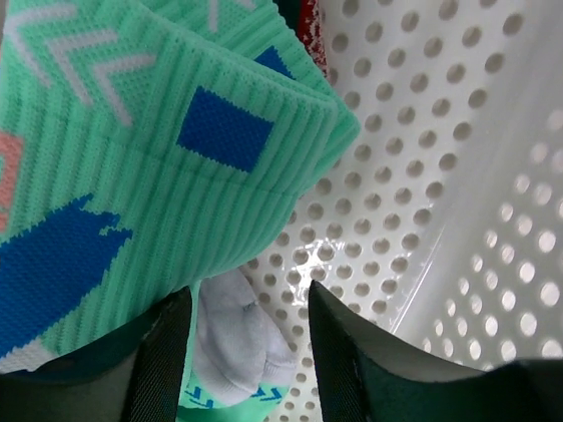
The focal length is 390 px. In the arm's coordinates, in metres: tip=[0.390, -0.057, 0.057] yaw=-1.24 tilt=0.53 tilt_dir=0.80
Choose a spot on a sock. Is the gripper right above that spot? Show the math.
Sock: at (145, 145)
Spot straight below the gripper: (270, 248)
Error right in the picture ~ -0.017 m
Error up in the picture ~ 0.060 m
Picture right, in the arm's axes = (cos(yaw), sin(yaw)) = (cos(-1.24), sin(-1.24)) = (0.325, -0.946)
Picture up, in the arm's axes = (-sin(yaw), cos(yaw)) = (0.946, 0.325)
Move = error right * picture right + error up * picture up = -0.017 * (0.325, -0.946) + 0.060 * (0.946, 0.325) = (0.051, 0.036) m
New position = tip + move = (0.390, -0.057) + (0.051, 0.036) = (0.441, -0.021) m
Length of the move = sqrt(0.051**2 + 0.036**2) = 0.062 m
Lined up (within 0.02 m)? 0.062 >= 0.02, so no
